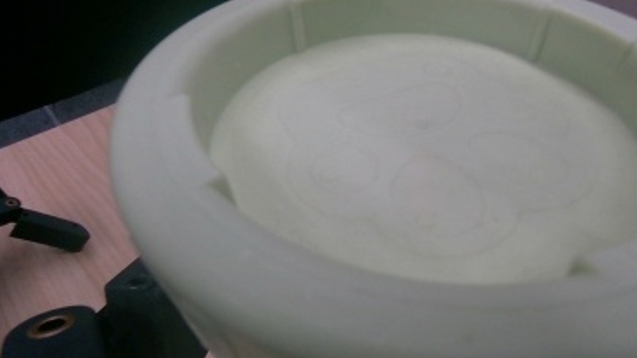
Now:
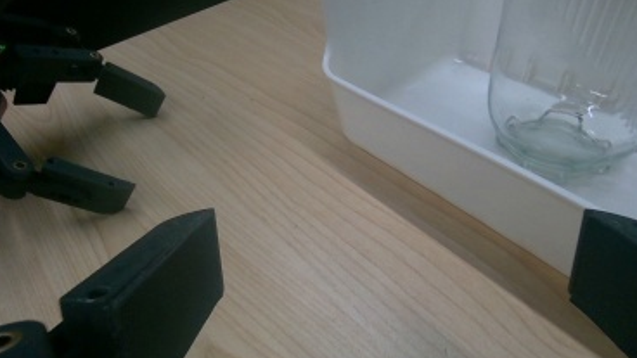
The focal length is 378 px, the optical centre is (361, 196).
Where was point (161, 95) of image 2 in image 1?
[87, 236]
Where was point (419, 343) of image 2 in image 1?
out of view
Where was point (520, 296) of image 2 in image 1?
out of view
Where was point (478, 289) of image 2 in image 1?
out of view
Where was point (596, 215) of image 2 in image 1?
on the gripper
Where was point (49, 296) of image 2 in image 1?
out of view
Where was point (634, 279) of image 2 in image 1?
on the gripper
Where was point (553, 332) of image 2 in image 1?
out of view
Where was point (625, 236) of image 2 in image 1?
on the gripper
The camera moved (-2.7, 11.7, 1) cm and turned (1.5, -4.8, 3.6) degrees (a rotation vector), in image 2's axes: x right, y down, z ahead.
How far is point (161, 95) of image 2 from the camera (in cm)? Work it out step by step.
In image 1: (87, 236)
Lens distortion: small
Corrected for the turn = (87, 236) rotated by (-1.5, 4.8, -3.6) degrees = (135, 259)
Parallax in y = 259 - 95 = 164 px
Pixels from centre = 259 - 196 = 63 px
Depth = (focal length * move down - pixels from centre * move ahead) / parallax = (378 * 11.7 - 63 * 1) / 164 = (4422.6 - 63) / 164 = 4359.6 / 164 = 26.6 cm
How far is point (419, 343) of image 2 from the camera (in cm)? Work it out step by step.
In image 1: out of view, so can't triangulate
Depth by eye ~ 14.8 cm
